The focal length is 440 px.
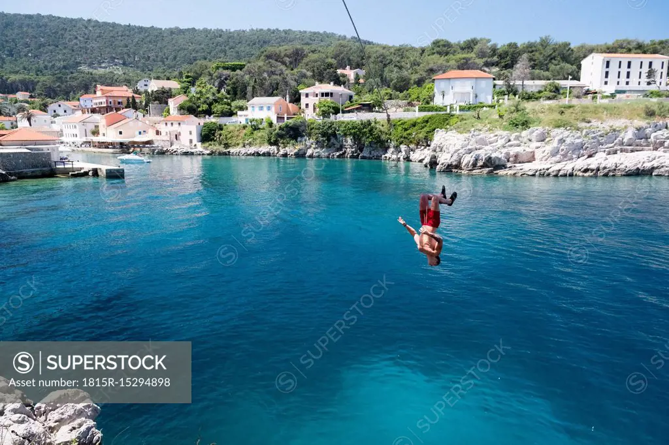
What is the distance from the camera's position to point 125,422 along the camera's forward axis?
10609 mm

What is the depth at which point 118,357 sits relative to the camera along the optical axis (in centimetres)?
1323

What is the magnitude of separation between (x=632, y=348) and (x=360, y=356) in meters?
8.41

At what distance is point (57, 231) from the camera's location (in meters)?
26.5

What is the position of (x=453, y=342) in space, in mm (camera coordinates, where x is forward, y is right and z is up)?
(14102, 3785, -3827)

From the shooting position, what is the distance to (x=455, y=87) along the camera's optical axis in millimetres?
72812

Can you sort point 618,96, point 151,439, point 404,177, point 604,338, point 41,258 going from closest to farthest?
point 151,439 < point 604,338 < point 41,258 < point 404,177 < point 618,96

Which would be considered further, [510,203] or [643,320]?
[510,203]

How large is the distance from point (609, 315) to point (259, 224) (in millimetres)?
19785

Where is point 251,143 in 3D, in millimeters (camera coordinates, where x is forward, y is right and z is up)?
(79188, -14850, 14151)

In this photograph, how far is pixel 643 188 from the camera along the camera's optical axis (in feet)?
130

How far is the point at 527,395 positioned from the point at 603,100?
201 ft

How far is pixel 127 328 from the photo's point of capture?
14.7 meters

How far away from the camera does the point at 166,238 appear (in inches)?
989

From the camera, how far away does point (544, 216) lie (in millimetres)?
30078

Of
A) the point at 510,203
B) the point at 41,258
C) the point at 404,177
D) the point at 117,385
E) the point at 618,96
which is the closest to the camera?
the point at 117,385

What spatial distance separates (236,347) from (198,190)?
97.8 ft

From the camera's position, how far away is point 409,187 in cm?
4253

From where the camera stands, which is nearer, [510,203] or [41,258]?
[41,258]

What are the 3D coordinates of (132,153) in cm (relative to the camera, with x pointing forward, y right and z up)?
(7744, -3525, 1202)

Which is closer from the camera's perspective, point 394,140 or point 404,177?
point 404,177

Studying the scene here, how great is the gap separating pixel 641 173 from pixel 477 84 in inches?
1218

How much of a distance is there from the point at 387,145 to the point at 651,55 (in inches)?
2002
